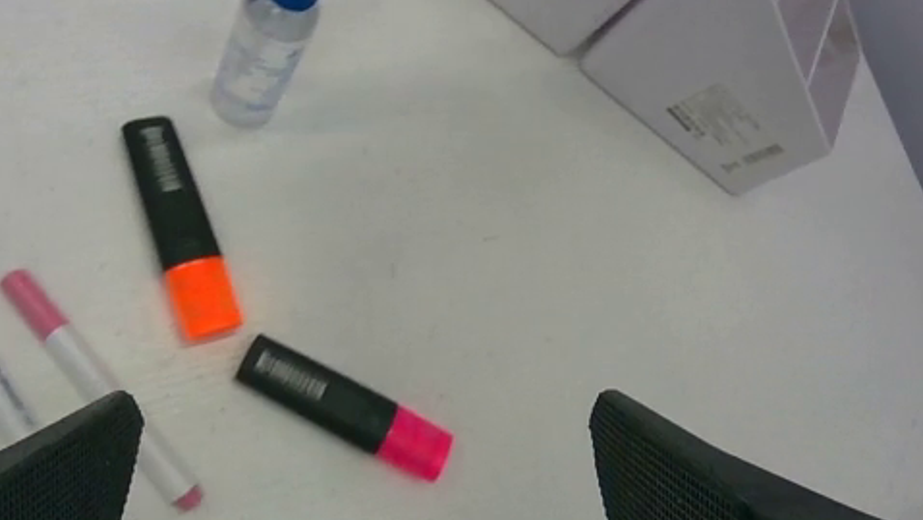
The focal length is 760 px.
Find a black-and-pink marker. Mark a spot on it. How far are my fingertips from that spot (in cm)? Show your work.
Where the fingertips would meet: at (356, 447), depth: about 14.8 cm
Black-and-pink marker: at (298, 383), depth: about 33.7 cm
Forward = object depth - fingertip depth = 33.7 - 14.8 = 18.9 cm
Right of the fingertips: about -3.6 cm
Down from the fingertips: about 0.3 cm
Total distance = sqrt(forward^2 + right^2 + down^2) = sqrt(18.9^2 + (-3.6)^2 + 0.3^2) = 19.2 cm
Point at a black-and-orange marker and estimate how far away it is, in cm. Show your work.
Location: (190, 260)
Edges: (142, 117), (215, 336)
Apparent size = sqrt((215 - 142)^2 + (336 - 117)^2) = 231 px
True size: about 10.6 cm
Depth = focal length * true size / apparent size = 760 * 10.6 / 231 = 34.9 cm
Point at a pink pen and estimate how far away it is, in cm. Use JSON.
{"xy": [80, 364], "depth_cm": 30.9}
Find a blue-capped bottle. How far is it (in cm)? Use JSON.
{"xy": [277, 18], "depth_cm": 29.5}
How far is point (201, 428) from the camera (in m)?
0.329
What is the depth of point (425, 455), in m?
0.350
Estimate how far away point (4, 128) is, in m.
0.328
